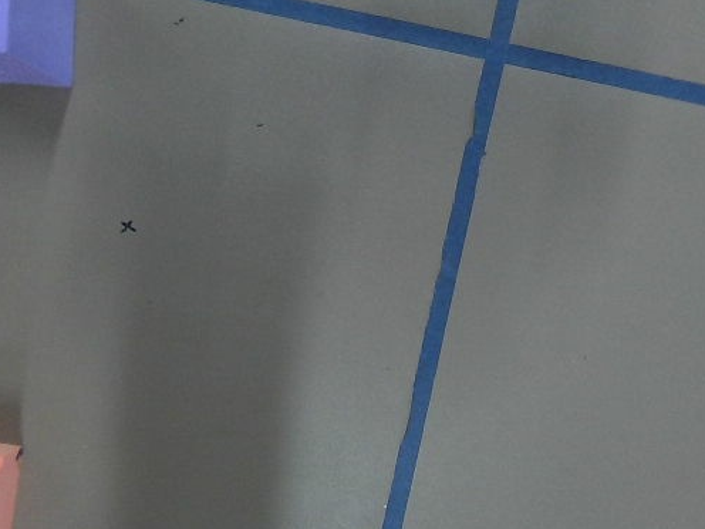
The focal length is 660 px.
If I'm looking through this camera, how far away is the spot at (16,266)? Answer: approx. 34.4cm
Find out if the spot at (661,290) is farther than 60cm from the camera
True or false? Answer: false
please estimate depth for the spot at (118,31) Answer: approx. 34.0cm
How far back from the lens is the spot at (343,245)? Answer: approx. 33.9cm
